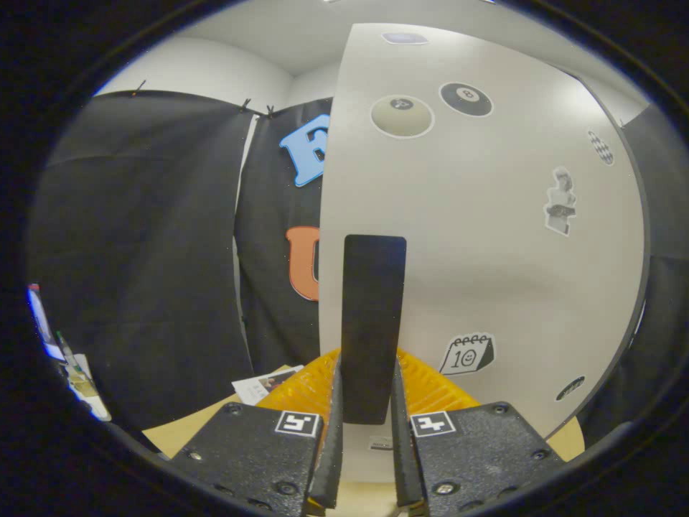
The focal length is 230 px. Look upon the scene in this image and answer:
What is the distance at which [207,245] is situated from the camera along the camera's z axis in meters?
0.911

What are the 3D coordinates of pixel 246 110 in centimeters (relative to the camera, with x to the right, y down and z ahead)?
(-57.2, -93.5, 93.1)

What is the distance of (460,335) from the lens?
0.470 feet

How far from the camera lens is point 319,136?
889mm

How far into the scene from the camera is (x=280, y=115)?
3.122 ft

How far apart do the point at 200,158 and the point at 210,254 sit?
0.527 m

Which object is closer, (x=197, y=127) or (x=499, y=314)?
(x=499, y=314)

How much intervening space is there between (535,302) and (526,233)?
0.208ft

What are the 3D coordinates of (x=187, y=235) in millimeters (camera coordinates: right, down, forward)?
(-693, -114, 836)

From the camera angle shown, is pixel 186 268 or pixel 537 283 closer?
pixel 537 283

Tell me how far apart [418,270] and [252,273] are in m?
0.927

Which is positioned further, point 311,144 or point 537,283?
point 311,144

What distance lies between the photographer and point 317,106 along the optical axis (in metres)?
0.890

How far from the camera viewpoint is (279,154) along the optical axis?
0.959 meters

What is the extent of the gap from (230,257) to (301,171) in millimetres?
553

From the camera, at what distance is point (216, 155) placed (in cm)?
88.1

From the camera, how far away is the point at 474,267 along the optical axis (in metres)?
0.140

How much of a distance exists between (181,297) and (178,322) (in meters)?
0.128

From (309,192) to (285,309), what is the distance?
56.9cm

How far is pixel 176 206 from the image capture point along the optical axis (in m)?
0.782

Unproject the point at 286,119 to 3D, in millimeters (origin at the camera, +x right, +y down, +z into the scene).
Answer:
(-314, -807, 942)
